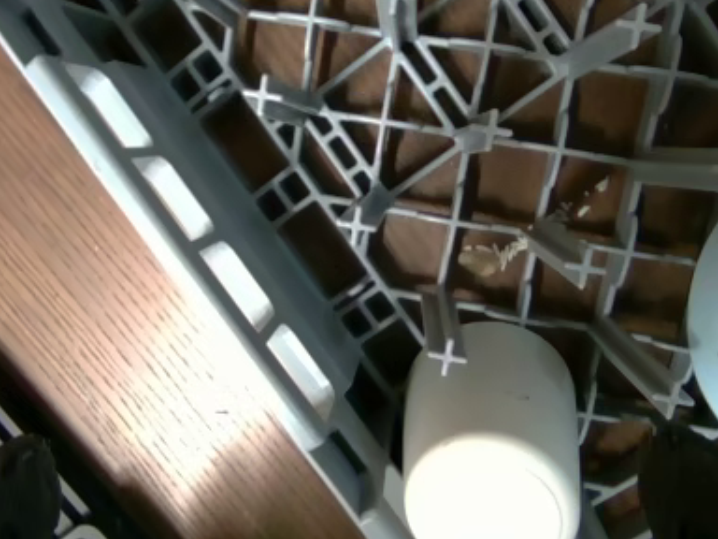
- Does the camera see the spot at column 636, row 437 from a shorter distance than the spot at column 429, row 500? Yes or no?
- no
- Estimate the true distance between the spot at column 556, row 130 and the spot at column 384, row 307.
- 11 centimetres
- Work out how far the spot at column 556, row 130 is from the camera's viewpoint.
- 27 centimetres.
